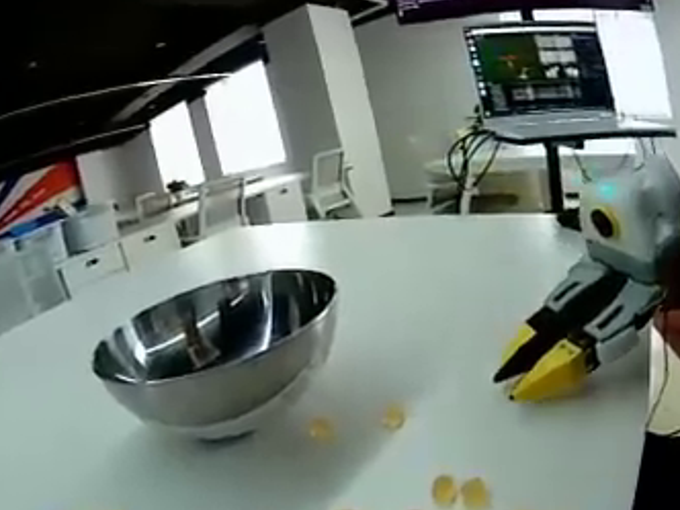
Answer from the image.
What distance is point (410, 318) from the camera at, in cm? 45.5 centimetres
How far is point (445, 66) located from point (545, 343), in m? 4.670 metres
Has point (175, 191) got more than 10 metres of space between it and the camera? No
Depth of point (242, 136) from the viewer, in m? 5.584 metres
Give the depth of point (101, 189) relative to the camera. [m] 6.257 metres
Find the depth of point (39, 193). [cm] 593.6 centimetres
